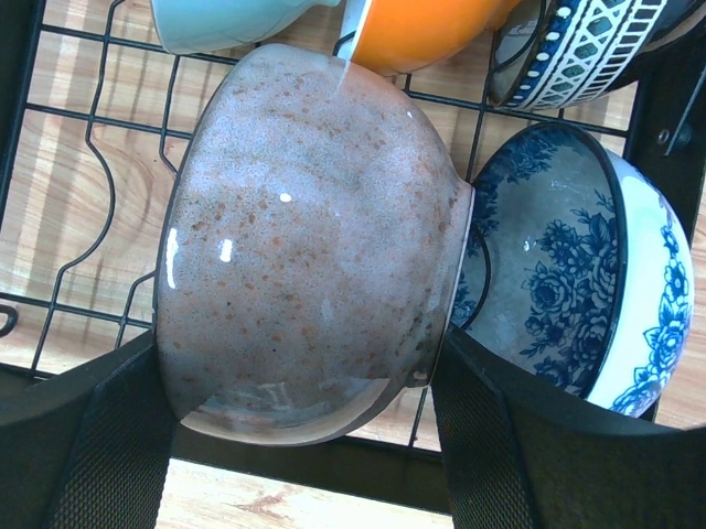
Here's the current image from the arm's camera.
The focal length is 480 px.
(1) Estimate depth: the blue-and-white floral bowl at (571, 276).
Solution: roughly 8 in
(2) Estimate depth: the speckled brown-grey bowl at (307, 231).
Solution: roughly 4 in
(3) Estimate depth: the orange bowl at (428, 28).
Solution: roughly 6 in
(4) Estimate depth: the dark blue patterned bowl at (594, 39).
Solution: roughly 6 in
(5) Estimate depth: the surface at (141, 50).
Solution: roughly 9 in
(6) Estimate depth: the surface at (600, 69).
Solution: roughly 6 in
